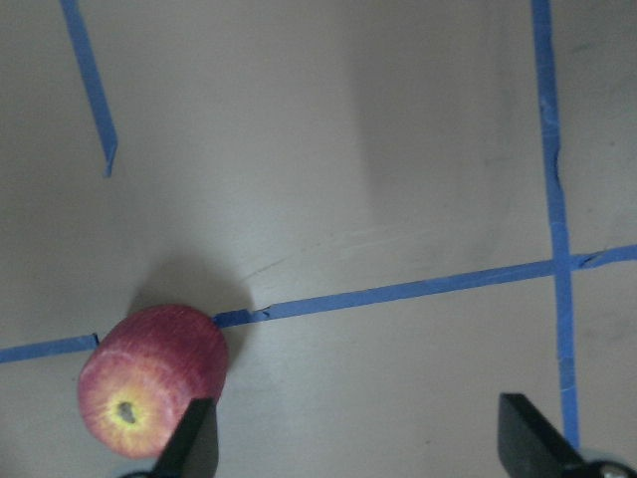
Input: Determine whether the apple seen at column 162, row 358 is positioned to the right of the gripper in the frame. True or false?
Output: False.
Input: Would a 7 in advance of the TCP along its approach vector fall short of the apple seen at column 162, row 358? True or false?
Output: False.
